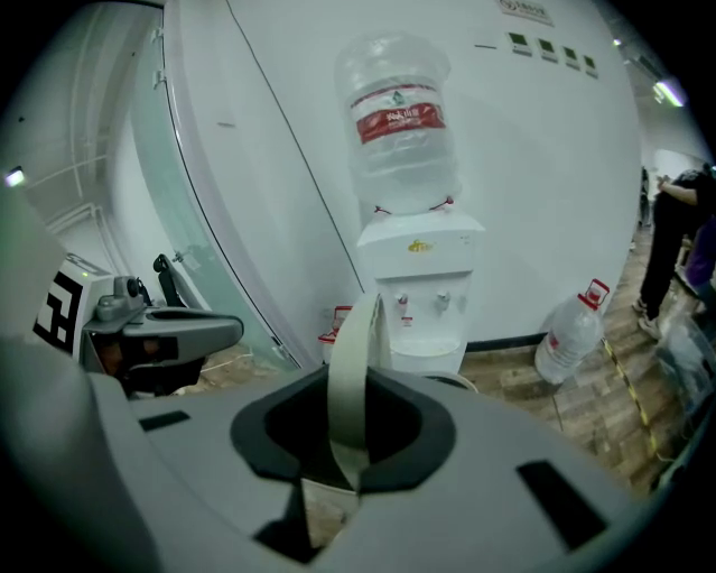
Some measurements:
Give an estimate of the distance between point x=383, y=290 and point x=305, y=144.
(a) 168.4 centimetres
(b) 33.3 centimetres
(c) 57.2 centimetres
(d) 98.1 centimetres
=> (c) 57.2 centimetres
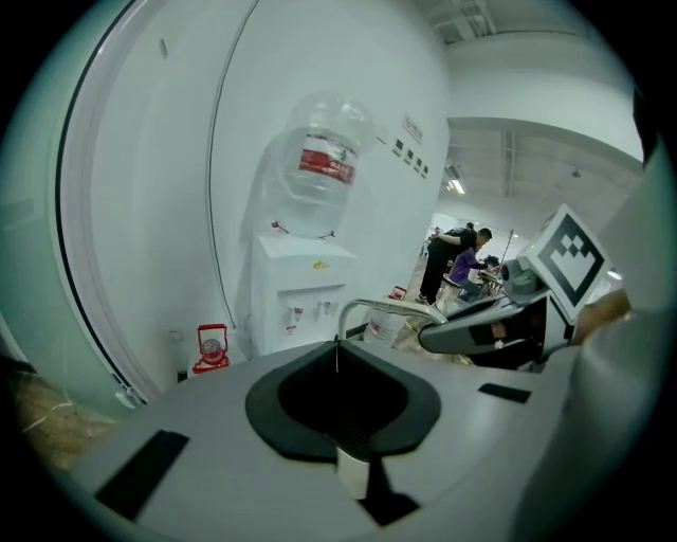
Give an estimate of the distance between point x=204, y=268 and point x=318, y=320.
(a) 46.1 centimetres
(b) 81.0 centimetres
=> (a) 46.1 centimetres
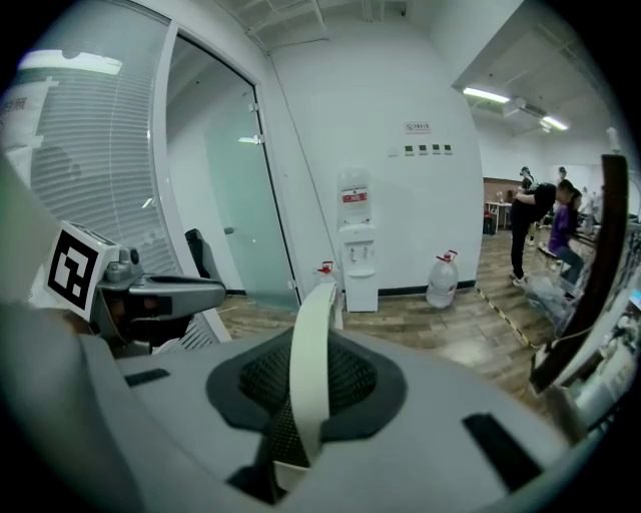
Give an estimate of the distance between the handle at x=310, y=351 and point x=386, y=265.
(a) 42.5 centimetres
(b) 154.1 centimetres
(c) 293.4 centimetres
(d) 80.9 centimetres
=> (b) 154.1 centimetres
